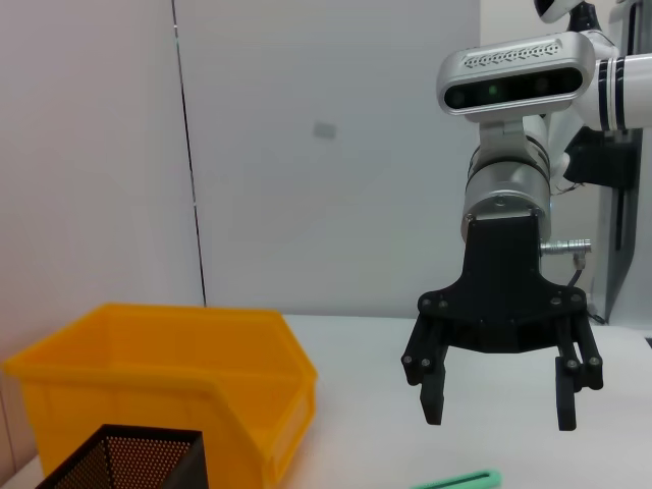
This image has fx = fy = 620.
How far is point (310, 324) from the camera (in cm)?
86.9
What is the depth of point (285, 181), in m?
0.876
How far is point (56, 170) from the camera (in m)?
0.614
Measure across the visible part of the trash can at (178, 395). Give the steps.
True span ≈ 24.4 cm
Endpoints: (21, 389), (314, 402)
Span in the image = √((314 − 21)² + (402 − 389)²) = 293 px
